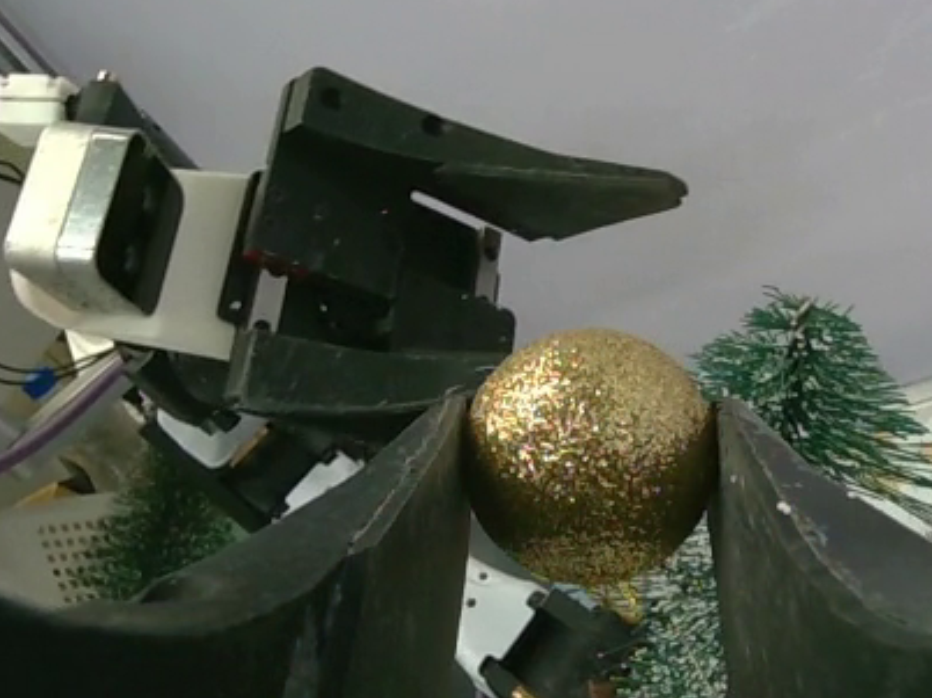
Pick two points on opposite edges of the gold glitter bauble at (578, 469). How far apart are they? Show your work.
Actual size ≈ 3.6 cm
Opposite edges: (520, 561), (656, 348)
Size in pixels = √((656 − 520)² + (561 − 348)²) = 253 px
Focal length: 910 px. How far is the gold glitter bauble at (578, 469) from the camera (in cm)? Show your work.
Distance = focal length × actual size / size in pixels = 910 × 3.6 / 253 = 12.9 cm
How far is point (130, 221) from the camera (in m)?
0.241
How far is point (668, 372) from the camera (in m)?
0.134
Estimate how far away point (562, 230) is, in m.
0.317
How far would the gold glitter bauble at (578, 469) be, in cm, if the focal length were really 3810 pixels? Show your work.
Distance = focal length × actual size / size in pixels = 3810 × 3.6 / 253 = 54.2 cm
